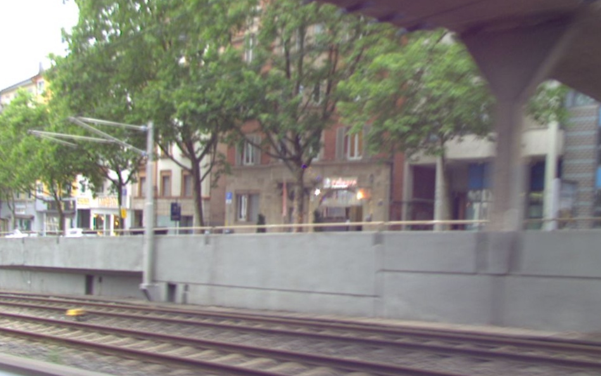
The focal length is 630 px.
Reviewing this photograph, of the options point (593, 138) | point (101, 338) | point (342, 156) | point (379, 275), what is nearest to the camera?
point (101, 338)

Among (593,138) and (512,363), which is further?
(593,138)

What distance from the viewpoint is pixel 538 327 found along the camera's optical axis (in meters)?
11.9

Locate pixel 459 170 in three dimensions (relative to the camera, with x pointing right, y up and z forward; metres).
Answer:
(9.37, 1.00, 37.20)

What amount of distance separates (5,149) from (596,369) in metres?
53.8

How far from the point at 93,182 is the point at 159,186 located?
527 cm

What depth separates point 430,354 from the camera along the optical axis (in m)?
9.73

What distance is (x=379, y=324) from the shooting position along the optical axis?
1416 cm

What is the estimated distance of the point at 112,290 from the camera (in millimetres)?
24079

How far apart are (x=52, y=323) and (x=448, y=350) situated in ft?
39.2

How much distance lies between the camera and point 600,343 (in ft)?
34.1

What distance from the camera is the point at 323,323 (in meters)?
14.5

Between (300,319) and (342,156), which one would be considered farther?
(342,156)

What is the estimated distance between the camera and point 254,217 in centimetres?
4448

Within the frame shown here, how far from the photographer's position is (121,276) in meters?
22.4

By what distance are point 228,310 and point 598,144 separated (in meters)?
19.4

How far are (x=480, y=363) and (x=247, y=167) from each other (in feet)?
129

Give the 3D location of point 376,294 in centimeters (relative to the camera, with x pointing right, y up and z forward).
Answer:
(178, -241, 1455)

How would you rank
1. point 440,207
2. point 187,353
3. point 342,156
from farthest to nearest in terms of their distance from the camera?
point 342,156 → point 440,207 → point 187,353

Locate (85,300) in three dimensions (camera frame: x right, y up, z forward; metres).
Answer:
(-8.67, -4.41, 25.50)

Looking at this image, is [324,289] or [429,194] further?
[429,194]

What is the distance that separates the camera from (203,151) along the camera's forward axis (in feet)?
139

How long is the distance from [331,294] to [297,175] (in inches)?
731
